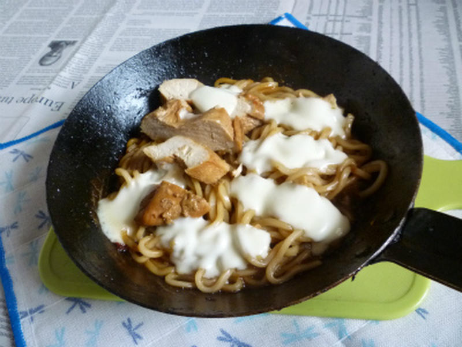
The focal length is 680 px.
How much is the width of the food in pan @ column 238, row 184 (cm)? Number only.
Answer: 16.8
Determine the length of the melted white cheese @ column 291, row 206. Give it in cm. Number only.
Answer: 7.3
